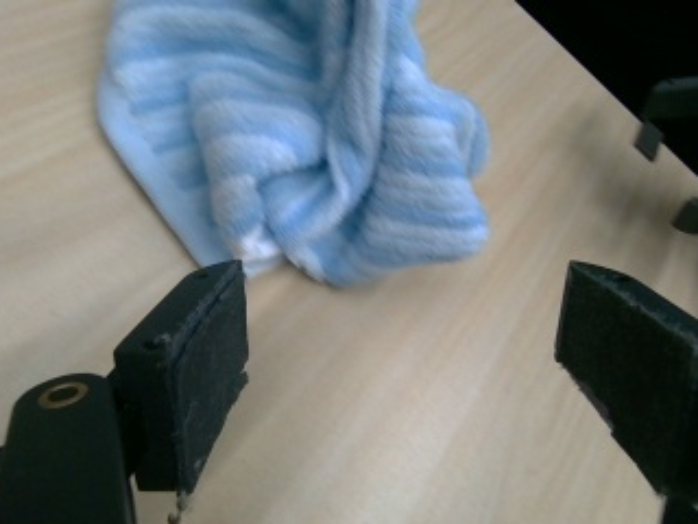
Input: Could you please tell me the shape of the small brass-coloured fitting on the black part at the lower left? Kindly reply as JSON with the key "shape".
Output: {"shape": "ring"}
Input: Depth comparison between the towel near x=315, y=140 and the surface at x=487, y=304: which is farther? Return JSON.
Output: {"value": "surface at x=487, y=304"}
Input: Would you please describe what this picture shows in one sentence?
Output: A crumpled blue striped towel lies on a light wood-grain surface, with the black jaws of a gripper open in front of it.
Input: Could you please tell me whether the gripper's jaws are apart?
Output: Yes, they are apart.
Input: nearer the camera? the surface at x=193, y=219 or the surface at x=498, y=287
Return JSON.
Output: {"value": "surface at x=193, y=219"}
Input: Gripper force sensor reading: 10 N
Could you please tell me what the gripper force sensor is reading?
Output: The gripper force sensor is reading 10 N.
